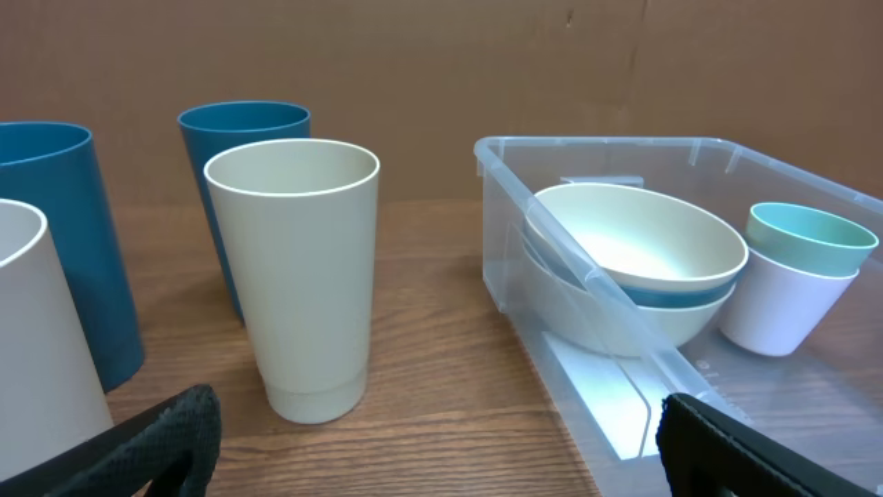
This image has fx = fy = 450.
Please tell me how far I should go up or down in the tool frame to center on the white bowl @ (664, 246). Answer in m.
Down 0.10 meters

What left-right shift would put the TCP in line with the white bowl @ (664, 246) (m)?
Right 0.20 meters

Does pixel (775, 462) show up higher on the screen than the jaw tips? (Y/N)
N

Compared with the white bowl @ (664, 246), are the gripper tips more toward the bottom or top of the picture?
Bottom

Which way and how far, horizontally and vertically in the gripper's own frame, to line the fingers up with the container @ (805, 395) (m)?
Right 0.27 meters, down 0.17 meters

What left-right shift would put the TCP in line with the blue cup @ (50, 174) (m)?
Left 0.20 meters

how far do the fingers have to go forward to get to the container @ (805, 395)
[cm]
About 18 centimeters

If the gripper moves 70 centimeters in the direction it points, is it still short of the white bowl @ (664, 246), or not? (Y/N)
N

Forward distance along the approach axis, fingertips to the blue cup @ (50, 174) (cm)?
About 15 centimeters

